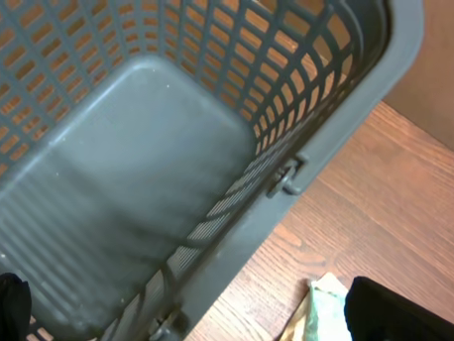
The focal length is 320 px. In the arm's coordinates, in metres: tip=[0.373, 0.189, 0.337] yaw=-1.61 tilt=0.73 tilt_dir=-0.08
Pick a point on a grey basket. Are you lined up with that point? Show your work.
Grey basket: pixel (387, 68)
Going straight down, the gripper lands at: (175, 284)
Offset right in the picture ≈ 0.107 m
Offset up in the picture ≈ 0.106 m
Picture right, in the arm's axes = (cos(yaw), sin(yaw)) = (cos(-1.61), sin(-1.61)) = (-0.039, -0.999)
Picture up, in the arm's axes = (-sin(yaw), cos(yaw)) = (0.999, -0.039)
Move = offset right * picture right + offset up * picture up = 0.107 * (-0.039, -0.999) + 0.106 * (0.999, -0.039) = (0.102, -0.111) m
New position = tip + move = (0.373, 0.189) + (0.102, -0.111) = (0.475, 0.078) m
Length of the move = sqrt(0.102^2 + (-0.111)^2) = 0.151 m
Lined up (within 0.02 m)? 0.151 >= 0.02, so no
